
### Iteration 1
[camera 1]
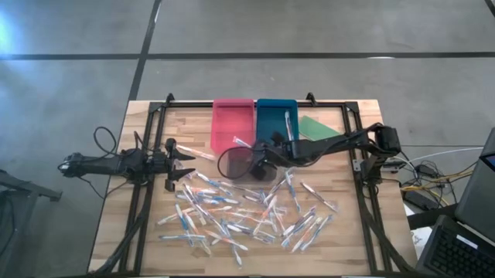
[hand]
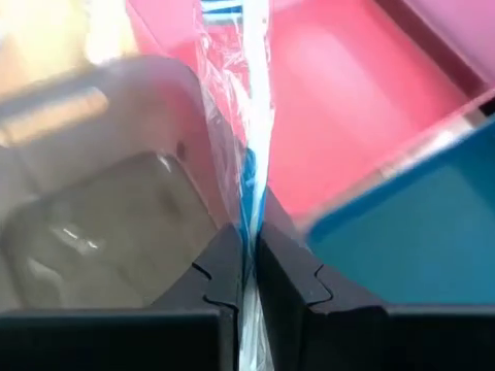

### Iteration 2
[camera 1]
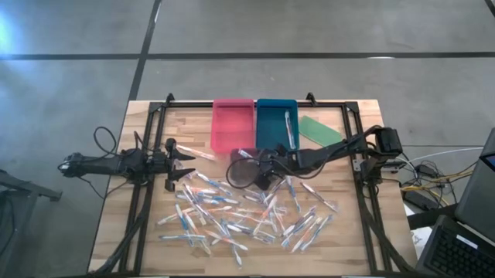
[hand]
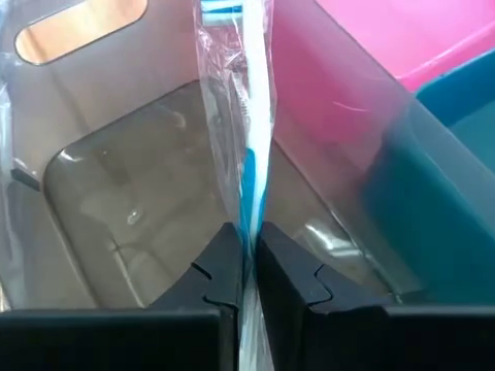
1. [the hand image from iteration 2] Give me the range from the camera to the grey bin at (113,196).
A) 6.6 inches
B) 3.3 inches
A)
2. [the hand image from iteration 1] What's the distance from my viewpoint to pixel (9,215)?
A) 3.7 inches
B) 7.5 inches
B)
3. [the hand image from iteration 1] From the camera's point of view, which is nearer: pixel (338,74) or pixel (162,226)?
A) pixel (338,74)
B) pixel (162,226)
B)
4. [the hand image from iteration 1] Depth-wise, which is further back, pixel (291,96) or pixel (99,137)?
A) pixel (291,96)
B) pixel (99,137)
A)
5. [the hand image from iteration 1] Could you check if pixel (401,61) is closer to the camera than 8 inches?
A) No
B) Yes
A)
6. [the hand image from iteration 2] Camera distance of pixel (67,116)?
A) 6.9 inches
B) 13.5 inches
A)
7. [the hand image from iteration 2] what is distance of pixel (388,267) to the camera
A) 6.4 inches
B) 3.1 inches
A)
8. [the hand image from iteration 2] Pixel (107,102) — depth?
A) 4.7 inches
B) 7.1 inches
B)
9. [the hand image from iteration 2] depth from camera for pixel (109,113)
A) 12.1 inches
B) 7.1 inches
B)
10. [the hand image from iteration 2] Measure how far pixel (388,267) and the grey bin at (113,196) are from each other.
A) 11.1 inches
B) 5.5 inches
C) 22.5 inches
B)
